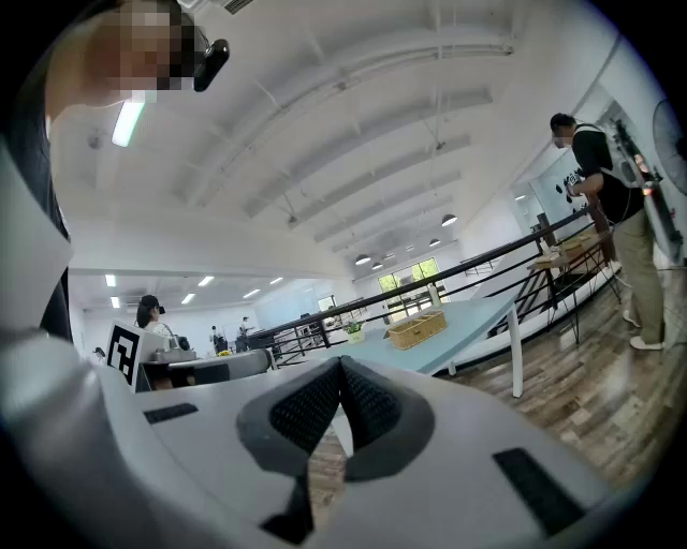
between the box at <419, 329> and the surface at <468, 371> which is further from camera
Of the box at <419, 329> and the surface at <468, 371>, the one farther from the camera is the surface at <468, 371>.
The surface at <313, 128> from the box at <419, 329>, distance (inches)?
A string stretched from the surface at <313, 128> to the box at <419, 329> would measure 119.6 inches.
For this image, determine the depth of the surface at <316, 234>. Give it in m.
Along the camera's viewing axis, the surface at <316, 234> is 5.402 metres out.
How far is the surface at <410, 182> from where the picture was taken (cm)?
The surface at <410, 182> appears at a camera distance of 415.8 centimetres.
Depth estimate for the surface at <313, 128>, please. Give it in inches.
Relative to the camera, the surface at <313, 128> sits at a depth of 79.4 inches.
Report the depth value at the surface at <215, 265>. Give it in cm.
The camera sees the surface at <215, 265> at a depth of 225.3 centimetres.
